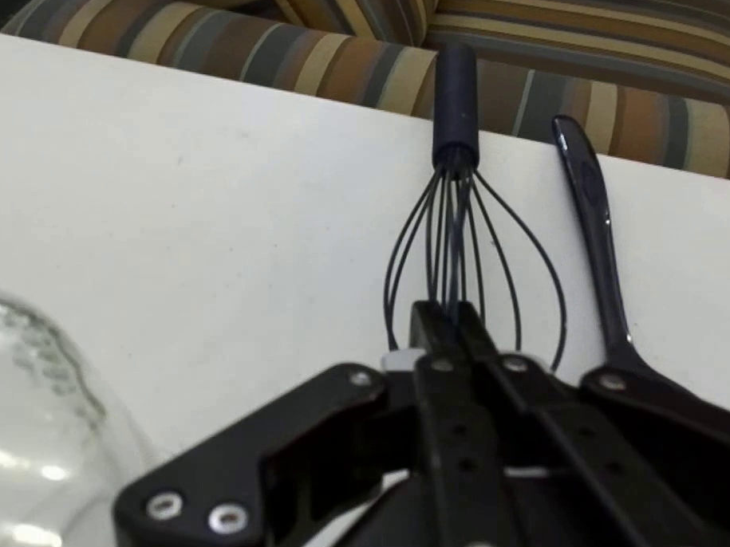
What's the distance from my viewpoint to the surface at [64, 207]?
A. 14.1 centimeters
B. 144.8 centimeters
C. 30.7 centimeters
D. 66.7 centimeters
C.
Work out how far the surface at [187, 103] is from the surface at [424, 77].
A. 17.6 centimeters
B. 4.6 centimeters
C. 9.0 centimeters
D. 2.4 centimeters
A.
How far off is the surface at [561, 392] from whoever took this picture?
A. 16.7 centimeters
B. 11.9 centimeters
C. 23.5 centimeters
B.
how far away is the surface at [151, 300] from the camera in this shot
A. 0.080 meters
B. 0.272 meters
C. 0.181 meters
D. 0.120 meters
B.
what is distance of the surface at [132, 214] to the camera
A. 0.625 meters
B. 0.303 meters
B.
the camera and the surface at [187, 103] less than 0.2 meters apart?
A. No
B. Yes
A.
